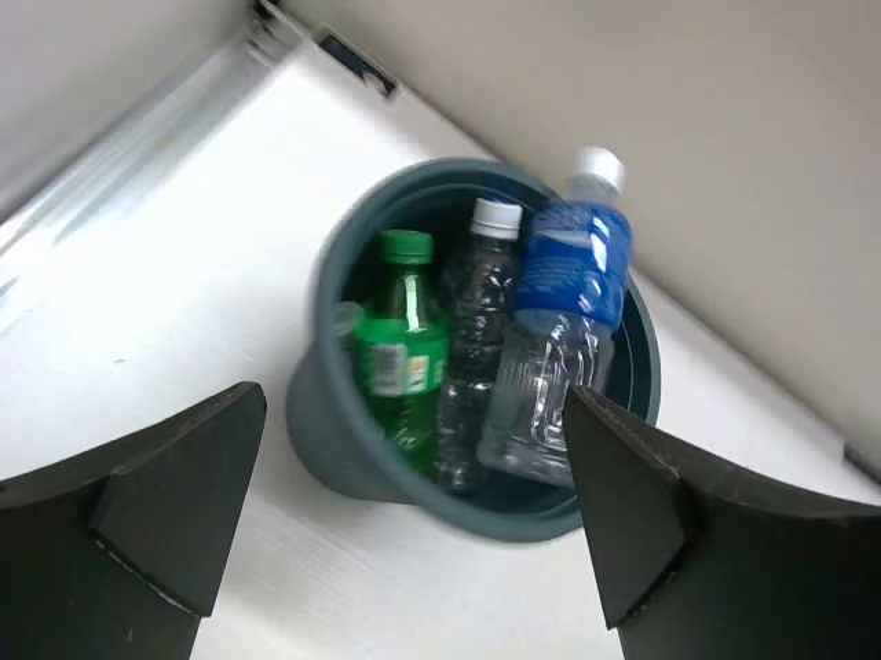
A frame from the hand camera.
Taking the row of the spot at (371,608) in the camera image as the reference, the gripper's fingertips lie above it.
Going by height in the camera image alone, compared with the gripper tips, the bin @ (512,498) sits lower.
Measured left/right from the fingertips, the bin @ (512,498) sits 54 mm to the right.
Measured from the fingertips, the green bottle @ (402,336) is 169 mm away.
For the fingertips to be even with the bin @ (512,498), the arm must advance 46 mm.
